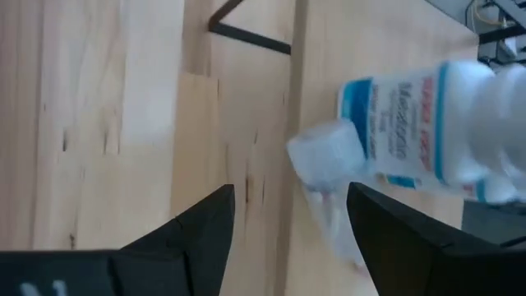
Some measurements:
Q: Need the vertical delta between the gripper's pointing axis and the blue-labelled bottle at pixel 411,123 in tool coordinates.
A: up: 27 mm
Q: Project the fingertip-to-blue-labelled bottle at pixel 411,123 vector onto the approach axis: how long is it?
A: 13 mm
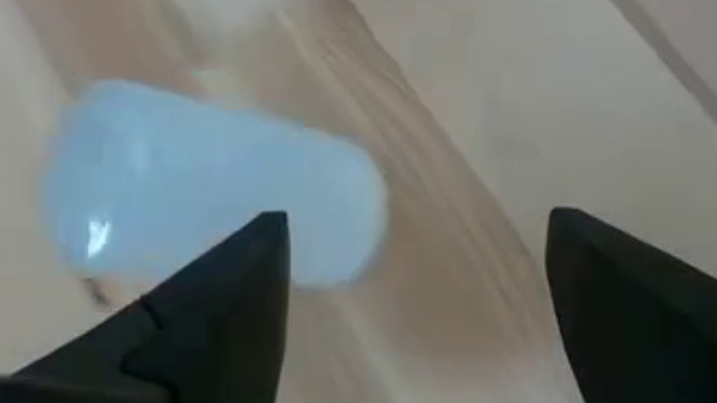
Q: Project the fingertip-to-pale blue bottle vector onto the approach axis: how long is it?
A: 59 mm
